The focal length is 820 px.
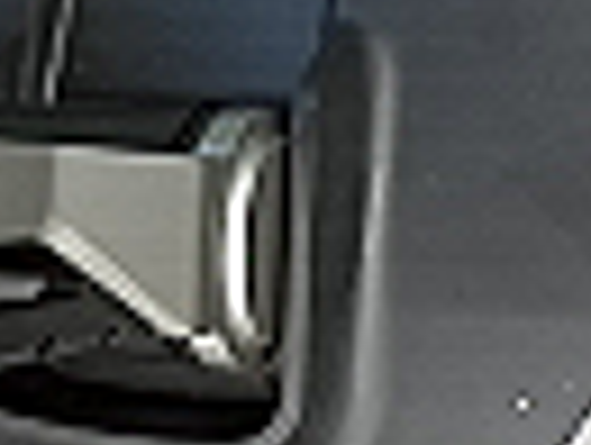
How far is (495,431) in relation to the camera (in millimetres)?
376

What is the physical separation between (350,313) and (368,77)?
117 millimetres

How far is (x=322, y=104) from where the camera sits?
1.292 ft

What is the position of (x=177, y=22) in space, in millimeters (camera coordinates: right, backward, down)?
(-67, -479, -116)

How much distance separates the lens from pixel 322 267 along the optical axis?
0.39m

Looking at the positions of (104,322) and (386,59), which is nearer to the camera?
(104,322)

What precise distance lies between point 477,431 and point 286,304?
0.349 ft

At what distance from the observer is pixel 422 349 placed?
38.7cm

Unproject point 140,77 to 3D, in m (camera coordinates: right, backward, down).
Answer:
(-0.088, -0.482, -0.084)

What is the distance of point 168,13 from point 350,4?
12.3 cm

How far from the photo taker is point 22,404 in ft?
1.53

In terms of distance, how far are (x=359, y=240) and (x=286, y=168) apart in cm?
5.2

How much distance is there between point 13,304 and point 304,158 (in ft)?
0.53

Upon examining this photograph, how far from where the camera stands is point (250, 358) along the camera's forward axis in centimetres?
37.2

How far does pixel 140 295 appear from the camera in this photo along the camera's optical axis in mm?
300

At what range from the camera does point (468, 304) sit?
384 mm

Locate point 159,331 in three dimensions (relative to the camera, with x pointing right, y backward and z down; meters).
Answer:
(-0.051, -0.320, 0.041)

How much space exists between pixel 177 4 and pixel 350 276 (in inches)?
7.85

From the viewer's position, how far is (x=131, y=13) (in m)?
0.49

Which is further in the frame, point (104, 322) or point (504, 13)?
point (504, 13)
